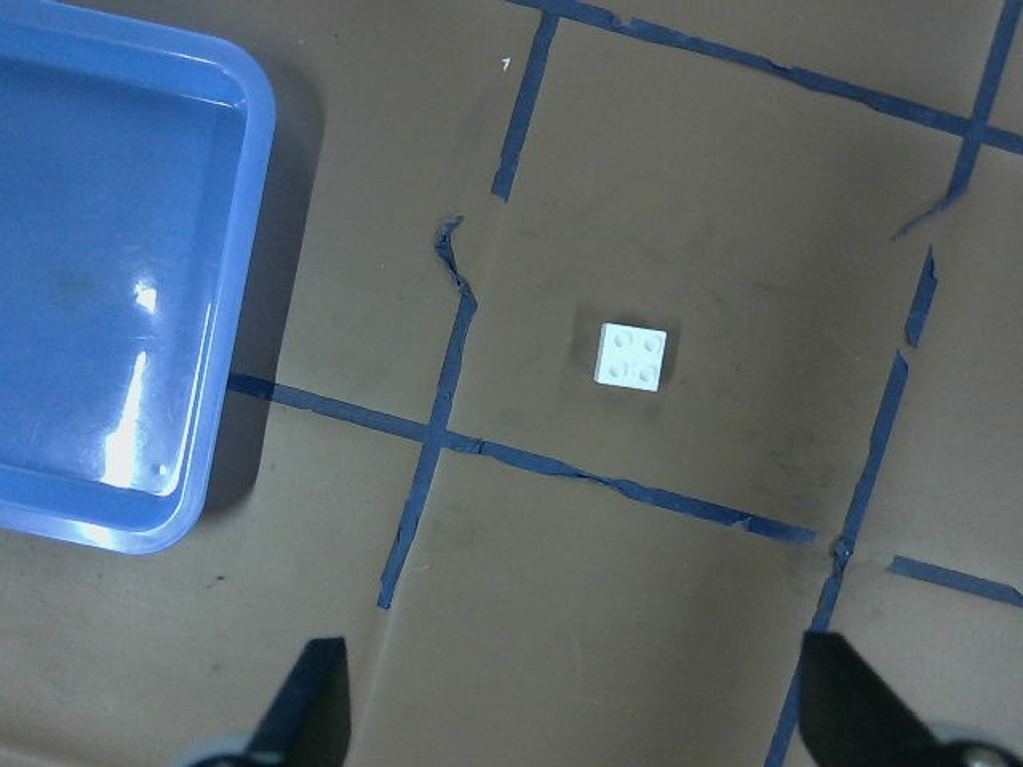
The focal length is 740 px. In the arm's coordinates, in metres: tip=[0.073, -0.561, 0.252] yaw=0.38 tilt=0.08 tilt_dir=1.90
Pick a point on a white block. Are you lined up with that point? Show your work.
White block: pixel (630, 355)
Where the gripper would land: (537, 481)
Offset right in the picture ≈ 0.049 m
Offset up in the picture ≈ 0.068 m
Picture right, in the arm's axes = (cos(yaw), sin(yaw)) = (cos(0.38), sin(0.38)) = (0.929, 0.371)
Picture up, in the arm's axes = (-sin(yaw), cos(yaw)) = (-0.371, 0.929)
Move = offset right * picture right + offset up * picture up = 0.049 * (0.929, 0.371) + 0.068 * (-0.371, 0.929) = (0.020, 0.081) m
Goal = tip + move = (0.073, -0.561) + (0.020, 0.081) = (0.093, -0.480) m
Distance to move = sqrt(0.020^2 + 0.081^2) = 0.083 m
Lined up (within 0.02 m)? 0.083 >= 0.02, so no
